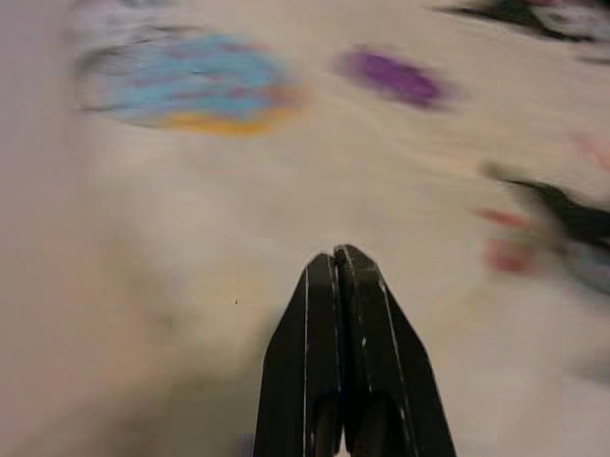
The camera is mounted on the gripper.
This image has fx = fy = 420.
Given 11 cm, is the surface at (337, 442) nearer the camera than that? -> Yes
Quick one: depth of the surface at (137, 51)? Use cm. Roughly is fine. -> Looks like 31 cm.
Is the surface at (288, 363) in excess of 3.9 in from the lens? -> No
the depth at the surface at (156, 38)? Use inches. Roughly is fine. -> That's 13 in.
